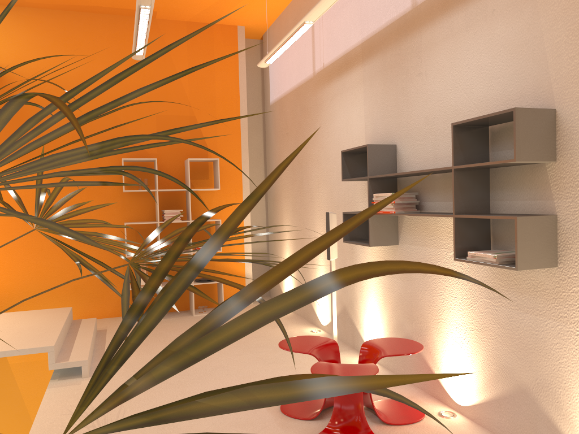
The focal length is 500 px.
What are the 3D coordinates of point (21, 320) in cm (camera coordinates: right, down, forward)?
(-272, 104, 508)

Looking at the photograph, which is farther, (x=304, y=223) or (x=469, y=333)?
(x=304, y=223)

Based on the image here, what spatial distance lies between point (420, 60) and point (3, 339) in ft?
13.5

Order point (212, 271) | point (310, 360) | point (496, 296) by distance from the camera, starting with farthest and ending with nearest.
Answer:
point (310, 360) → point (496, 296) → point (212, 271)

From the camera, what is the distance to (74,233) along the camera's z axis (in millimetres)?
1266

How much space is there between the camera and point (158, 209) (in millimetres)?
6190

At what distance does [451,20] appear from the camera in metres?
3.23

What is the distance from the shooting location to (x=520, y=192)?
2728 millimetres

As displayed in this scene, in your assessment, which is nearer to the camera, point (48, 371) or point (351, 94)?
point (351, 94)

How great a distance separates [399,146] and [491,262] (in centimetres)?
150

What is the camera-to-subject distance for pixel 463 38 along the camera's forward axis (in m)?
3.13

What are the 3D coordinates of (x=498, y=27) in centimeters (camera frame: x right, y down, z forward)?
(118, -107, 283)

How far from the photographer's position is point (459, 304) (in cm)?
325

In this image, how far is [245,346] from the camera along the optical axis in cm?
496

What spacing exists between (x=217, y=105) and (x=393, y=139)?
3.47 meters

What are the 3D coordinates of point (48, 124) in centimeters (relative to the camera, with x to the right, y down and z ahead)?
(-42, -16, 87)

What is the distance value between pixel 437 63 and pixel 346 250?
2.06 m

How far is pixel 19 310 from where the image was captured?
6078 mm

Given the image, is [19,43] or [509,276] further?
[19,43]

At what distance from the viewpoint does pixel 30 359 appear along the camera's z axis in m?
6.13

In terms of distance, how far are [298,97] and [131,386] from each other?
5567 millimetres

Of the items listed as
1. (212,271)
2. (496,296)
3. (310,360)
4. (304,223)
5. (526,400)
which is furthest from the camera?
(304,223)

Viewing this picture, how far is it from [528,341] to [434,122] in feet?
5.04
